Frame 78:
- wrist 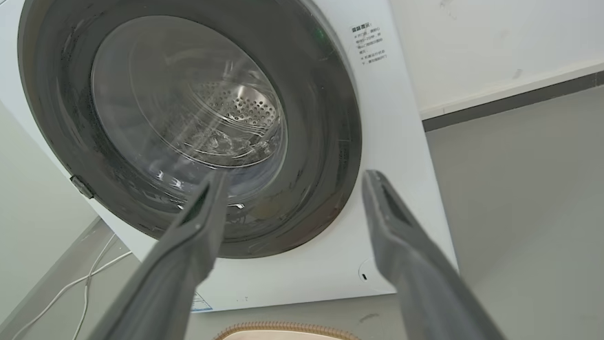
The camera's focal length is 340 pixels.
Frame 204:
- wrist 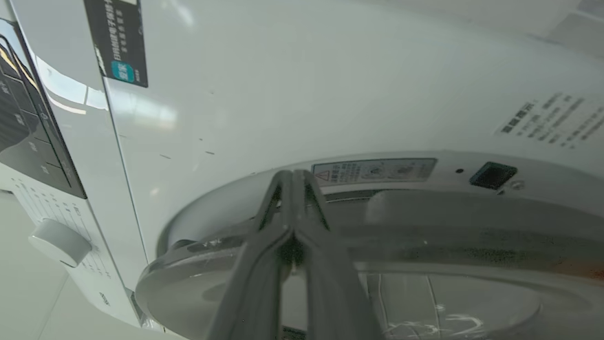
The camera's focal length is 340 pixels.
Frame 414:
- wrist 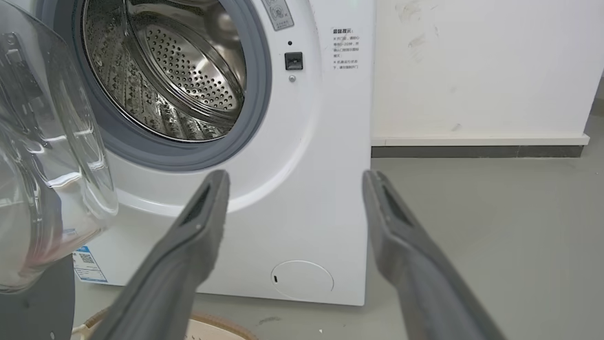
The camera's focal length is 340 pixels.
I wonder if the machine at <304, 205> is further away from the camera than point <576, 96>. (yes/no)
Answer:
No
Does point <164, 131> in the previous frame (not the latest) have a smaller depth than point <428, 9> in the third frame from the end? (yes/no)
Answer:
Yes
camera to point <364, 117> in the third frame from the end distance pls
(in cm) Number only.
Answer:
45.0
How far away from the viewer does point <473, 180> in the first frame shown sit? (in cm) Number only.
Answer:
86.7
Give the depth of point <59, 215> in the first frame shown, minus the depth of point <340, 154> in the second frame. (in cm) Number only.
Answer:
106.0
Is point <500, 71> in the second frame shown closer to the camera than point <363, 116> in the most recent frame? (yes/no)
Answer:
Yes
